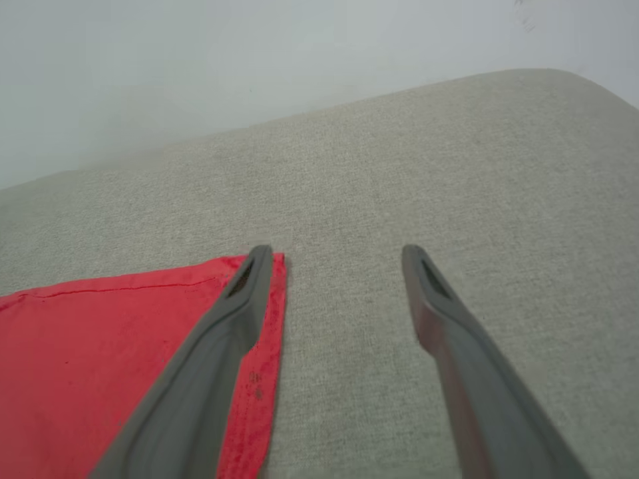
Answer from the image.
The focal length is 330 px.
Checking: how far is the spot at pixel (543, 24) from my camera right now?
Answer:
Approx. 461 mm
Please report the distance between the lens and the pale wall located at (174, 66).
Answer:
Approx. 499 mm
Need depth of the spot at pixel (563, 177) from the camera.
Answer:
Approx. 218 mm
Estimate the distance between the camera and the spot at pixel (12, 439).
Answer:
Approx. 174 mm
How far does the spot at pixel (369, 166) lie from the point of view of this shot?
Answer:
Approx. 265 mm
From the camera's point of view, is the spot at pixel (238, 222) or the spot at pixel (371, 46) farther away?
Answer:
The spot at pixel (371, 46)
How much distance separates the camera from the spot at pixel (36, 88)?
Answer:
Approx. 515 mm
